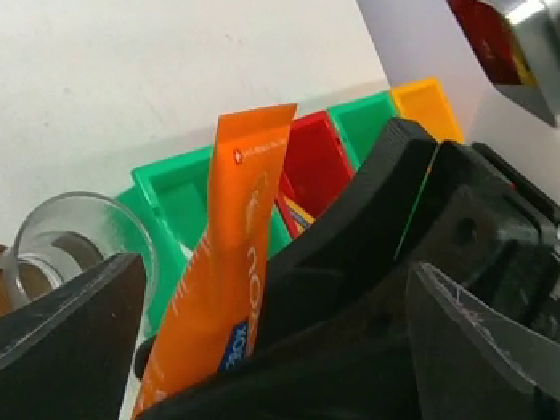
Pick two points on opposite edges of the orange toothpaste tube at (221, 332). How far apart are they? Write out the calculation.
True span ≈ 2.5 cm
Opposite edges: (166, 316), (252, 341)
Apparent span = √((252 - 166)² + (341 - 316)²) = 90 px
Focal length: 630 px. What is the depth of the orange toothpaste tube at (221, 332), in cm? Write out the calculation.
Depth = focal length · true span / apparent span = 630 · 2.5 / 90 = 17.5 cm
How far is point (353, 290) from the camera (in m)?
0.205
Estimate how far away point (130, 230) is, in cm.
37.4
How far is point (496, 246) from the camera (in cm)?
14.9
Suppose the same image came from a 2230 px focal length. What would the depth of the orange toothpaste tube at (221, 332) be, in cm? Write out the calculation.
Depth = focal length · true span / apparent span = 2230 · 2.5 / 90 = 61.9 cm
